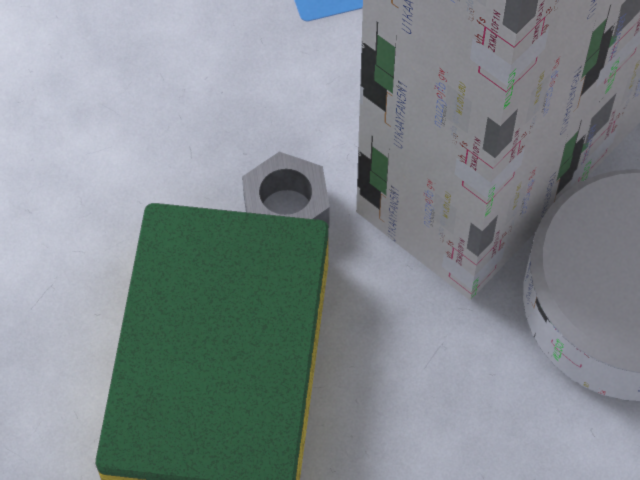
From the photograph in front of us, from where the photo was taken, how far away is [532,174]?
595 mm

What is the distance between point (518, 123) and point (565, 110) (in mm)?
41

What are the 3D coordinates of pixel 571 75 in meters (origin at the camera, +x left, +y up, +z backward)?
(-0.085, 0.055, -0.555)

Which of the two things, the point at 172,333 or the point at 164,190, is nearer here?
the point at 172,333

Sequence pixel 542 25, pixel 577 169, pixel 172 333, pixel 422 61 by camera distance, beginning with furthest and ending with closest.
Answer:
1. pixel 577 169
2. pixel 172 333
3. pixel 422 61
4. pixel 542 25

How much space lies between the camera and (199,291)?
60.7 cm

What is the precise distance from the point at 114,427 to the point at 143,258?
6.8 centimetres

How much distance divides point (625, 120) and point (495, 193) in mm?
108

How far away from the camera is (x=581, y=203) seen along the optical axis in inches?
24.39

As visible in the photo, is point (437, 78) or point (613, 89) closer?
point (437, 78)

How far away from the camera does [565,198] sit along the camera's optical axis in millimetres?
622

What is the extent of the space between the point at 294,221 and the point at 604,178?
0.119 metres

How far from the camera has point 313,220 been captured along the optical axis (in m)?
0.620

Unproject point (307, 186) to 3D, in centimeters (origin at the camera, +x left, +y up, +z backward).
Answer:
(0.5, 2.1, -65.2)

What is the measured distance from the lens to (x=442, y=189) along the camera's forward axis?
0.588 meters

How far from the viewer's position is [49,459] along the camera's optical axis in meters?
0.609

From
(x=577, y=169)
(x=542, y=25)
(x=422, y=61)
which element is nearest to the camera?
(x=542, y=25)

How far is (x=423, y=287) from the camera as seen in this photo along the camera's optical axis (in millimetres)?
642

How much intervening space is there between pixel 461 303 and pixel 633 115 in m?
0.105

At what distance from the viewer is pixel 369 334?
2.076 ft

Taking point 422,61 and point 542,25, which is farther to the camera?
point 422,61

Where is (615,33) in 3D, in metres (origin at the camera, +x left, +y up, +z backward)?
(-0.101, 0.071, -0.565)

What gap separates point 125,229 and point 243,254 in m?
0.065
